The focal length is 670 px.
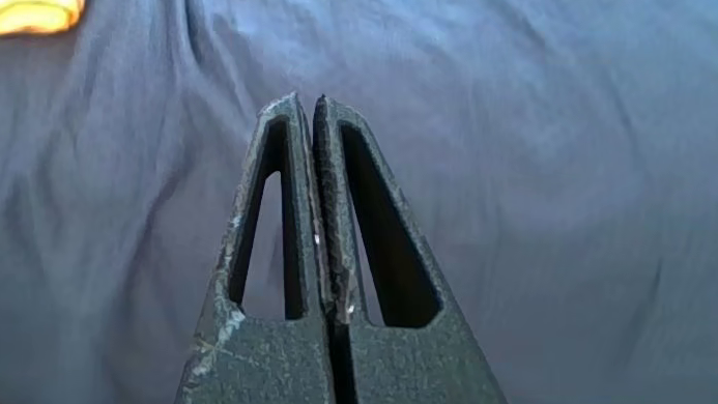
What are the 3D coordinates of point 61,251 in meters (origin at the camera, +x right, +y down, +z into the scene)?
(-0.154, 0.026, 0.332)

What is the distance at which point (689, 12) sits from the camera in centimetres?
41.9

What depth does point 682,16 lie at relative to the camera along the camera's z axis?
417 millimetres

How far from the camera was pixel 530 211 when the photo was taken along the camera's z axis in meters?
0.364

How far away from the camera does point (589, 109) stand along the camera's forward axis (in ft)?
1.249

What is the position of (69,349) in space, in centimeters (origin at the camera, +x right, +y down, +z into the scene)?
(-16.0, 8.2, 35.7)

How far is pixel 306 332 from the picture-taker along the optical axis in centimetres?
8.5

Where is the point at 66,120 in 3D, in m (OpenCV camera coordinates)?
(-0.151, -0.042, 0.326)

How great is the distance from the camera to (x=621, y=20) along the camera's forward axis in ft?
1.331

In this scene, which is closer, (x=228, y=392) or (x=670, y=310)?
(x=228, y=392)

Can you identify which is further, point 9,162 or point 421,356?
point 9,162

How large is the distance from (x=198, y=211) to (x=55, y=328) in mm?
108

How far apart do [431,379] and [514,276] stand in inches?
11.56

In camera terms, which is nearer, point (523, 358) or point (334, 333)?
point (334, 333)

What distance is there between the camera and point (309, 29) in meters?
0.367

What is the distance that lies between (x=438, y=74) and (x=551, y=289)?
4.99 inches

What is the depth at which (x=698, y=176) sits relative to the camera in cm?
38.1

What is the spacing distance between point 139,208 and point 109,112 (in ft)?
0.176

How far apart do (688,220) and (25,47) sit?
0.360 metres

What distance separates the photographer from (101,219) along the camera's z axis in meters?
0.328

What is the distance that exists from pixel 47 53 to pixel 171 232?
0.389 ft
